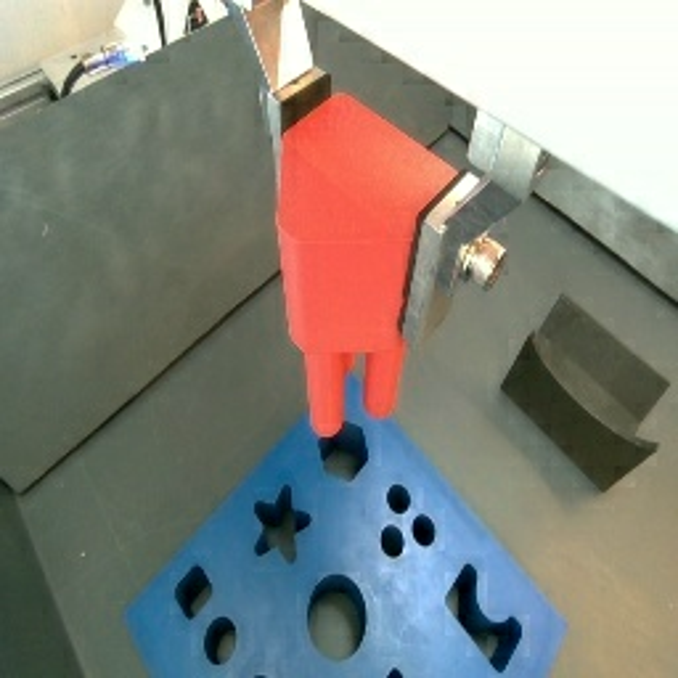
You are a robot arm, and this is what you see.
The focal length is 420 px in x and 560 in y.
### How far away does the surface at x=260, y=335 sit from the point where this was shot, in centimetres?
The surface at x=260, y=335 sits about 46.5 cm away.

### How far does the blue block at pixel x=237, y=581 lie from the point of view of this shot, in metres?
That's 0.306 m.

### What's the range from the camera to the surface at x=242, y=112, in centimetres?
I'd say 44.9 cm.

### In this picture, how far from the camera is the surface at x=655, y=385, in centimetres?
Maybe 41.4 cm.

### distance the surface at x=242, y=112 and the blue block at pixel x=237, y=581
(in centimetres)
Somewhere around 35.2 cm.

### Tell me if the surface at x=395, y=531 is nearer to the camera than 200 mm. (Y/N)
N

